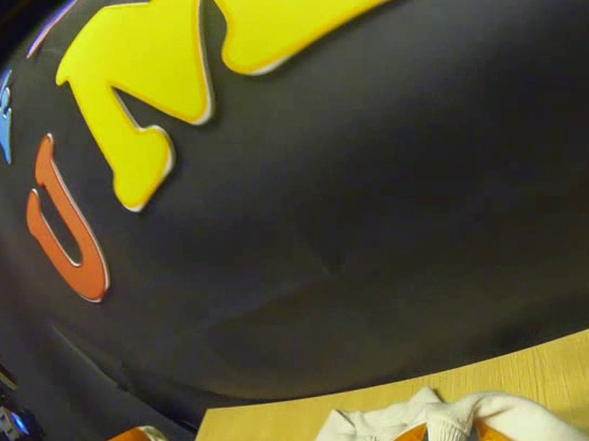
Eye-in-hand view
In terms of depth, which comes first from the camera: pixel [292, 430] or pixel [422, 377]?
Closer: pixel [422, 377]
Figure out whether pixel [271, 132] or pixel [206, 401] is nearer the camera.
Pixel [271, 132] is closest.
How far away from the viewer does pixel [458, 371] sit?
Roughly 30.0 centimeters.
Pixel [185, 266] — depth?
Pixel [185, 266] sits about 38.8 centimeters away.
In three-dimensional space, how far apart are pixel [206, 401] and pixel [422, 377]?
Roughly 52.2 centimeters.
